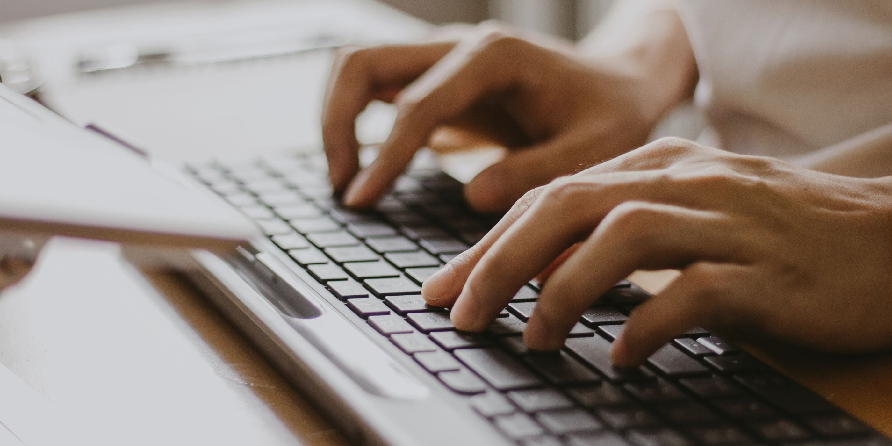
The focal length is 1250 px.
From this vantage point, how far off is the black key at pixel (785, 393)?
=> Around 15.1 inches.
